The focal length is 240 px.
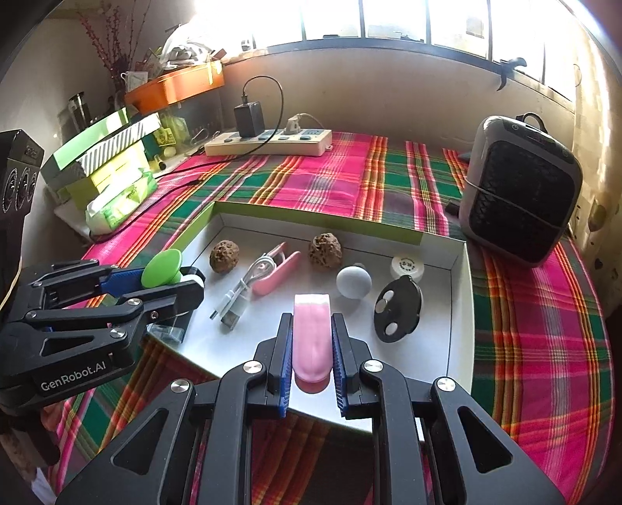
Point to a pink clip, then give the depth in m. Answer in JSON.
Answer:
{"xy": [312, 334], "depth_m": 0.102}

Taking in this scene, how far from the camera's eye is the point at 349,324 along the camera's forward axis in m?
0.17

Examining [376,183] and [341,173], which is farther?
[341,173]

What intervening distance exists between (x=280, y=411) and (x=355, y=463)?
0.286 feet

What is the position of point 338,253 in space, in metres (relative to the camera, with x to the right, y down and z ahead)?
(0.022, -0.006, 0.182)

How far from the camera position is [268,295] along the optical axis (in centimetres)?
18.8

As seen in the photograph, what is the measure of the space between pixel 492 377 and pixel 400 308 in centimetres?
9.5

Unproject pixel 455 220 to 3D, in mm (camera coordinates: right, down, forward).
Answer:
(166, -46, 234)

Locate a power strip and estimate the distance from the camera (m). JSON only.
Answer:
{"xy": [271, 146], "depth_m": 0.380}

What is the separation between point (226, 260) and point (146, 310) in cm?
9.7

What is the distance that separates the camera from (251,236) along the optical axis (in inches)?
9.38

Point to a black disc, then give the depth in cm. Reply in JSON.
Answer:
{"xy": [397, 314], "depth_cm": 14.5}

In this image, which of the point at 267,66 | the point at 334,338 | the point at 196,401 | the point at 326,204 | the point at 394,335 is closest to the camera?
the point at 196,401

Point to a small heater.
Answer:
(521,187)

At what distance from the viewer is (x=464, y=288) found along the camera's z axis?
0.14m

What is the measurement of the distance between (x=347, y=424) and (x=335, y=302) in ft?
0.30

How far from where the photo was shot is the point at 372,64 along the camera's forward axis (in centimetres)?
36.7

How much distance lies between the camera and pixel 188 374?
0.481 ft

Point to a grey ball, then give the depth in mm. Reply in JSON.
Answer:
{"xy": [353, 281], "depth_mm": 166}

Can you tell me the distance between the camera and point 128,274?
12.5cm

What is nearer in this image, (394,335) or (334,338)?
(334,338)

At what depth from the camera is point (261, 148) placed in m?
0.39
